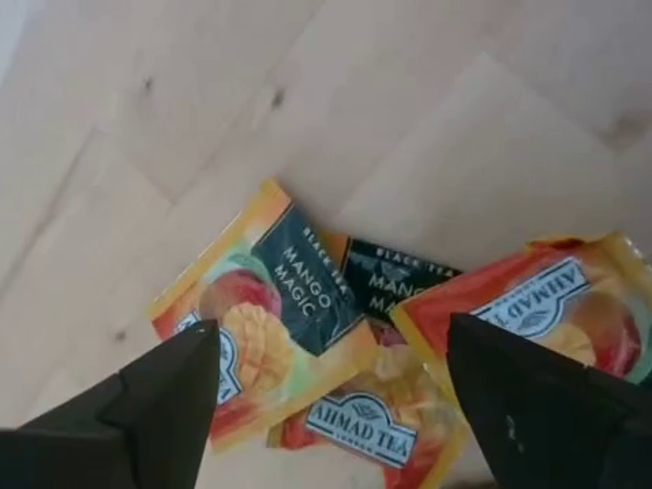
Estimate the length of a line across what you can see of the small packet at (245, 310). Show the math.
Actual span ≈ 6.2 cm
Endpoints: (208, 249), (304, 406)
Apparent span = √((304 − 208)² + (406 − 249)²) = 184 px
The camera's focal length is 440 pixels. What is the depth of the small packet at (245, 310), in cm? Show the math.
Distance from the camera = focal length × actual span ÷ apparent span = 440 × 6.2 ÷ 184 = 14.8 cm
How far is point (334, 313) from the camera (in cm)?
13.6
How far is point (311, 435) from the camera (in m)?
0.14
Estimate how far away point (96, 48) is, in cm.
16.4
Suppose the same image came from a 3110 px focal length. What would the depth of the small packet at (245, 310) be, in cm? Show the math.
Distance from the camera = focal length × actual span ÷ apparent span = 3110 × 6.2 ÷ 184 = 104.8 cm
